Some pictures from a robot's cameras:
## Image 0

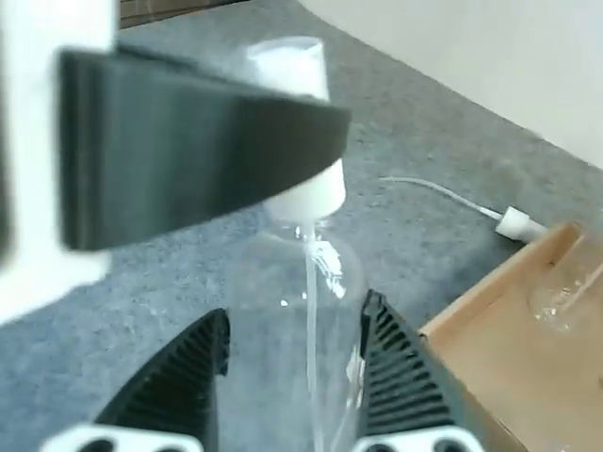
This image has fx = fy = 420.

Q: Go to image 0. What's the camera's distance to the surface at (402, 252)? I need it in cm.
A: 35.0 centimetres
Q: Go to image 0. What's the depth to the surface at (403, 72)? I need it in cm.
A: 57.8 centimetres
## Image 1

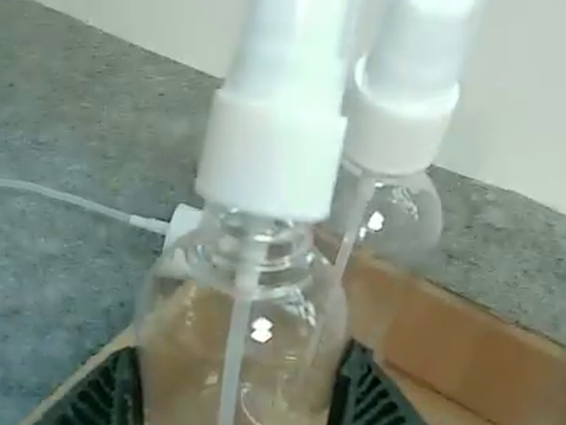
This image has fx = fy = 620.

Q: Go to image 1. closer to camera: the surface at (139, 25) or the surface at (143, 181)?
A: The surface at (143, 181)
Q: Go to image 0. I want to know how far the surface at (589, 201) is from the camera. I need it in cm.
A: 40.6 centimetres
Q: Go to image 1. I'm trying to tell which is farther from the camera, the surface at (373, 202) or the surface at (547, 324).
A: The surface at (547, 324)
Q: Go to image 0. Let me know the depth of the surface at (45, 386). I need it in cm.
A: 26.1 centimetres
